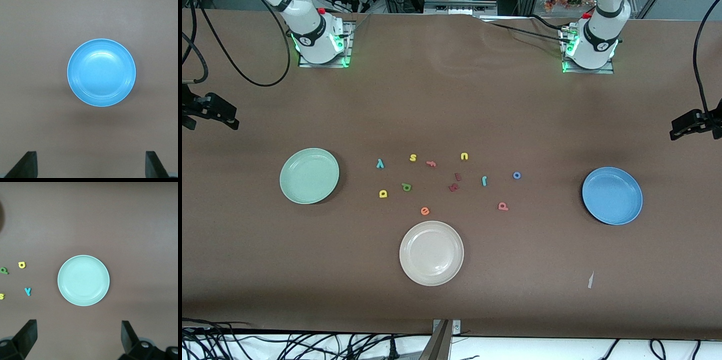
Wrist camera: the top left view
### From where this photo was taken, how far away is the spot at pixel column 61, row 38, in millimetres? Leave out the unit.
542

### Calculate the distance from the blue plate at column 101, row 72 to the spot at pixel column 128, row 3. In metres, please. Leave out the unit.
0.210

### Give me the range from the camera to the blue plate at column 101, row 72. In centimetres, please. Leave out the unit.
54.3

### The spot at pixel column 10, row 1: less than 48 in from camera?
Yes

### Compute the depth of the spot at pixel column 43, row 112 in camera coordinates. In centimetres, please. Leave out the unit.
59.2

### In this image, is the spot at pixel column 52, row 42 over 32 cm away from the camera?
Yes

